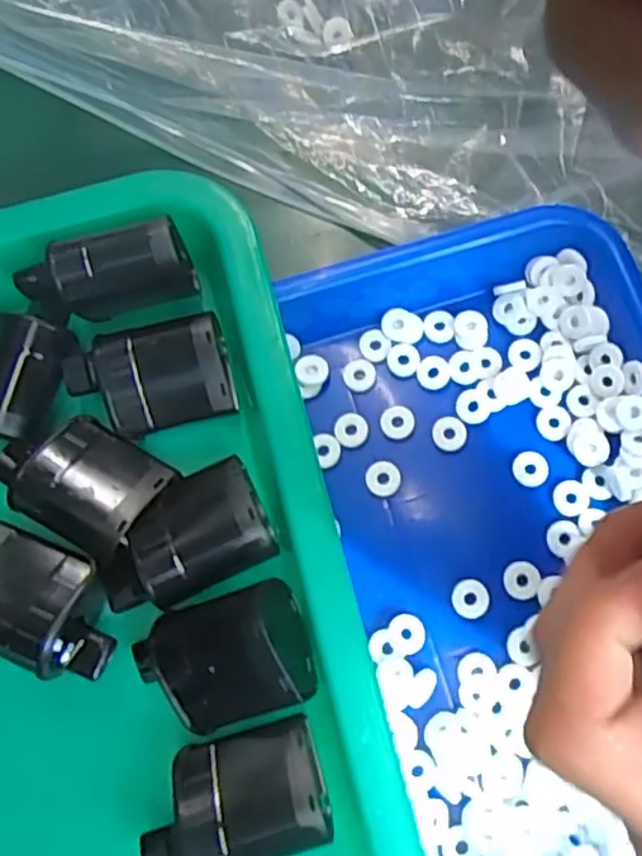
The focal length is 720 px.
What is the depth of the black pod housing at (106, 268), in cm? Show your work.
Endpoints: (23, 294), (189, 255)
Physical size ≈ 6.0 cm
Size in the image = sqrt((189 - 23)^2 + (294 - 255)^2) = 171 px
Distance from the camera = focal length * physical size / size in the image = 720 * 6.0 / 171 = 25.3 cm
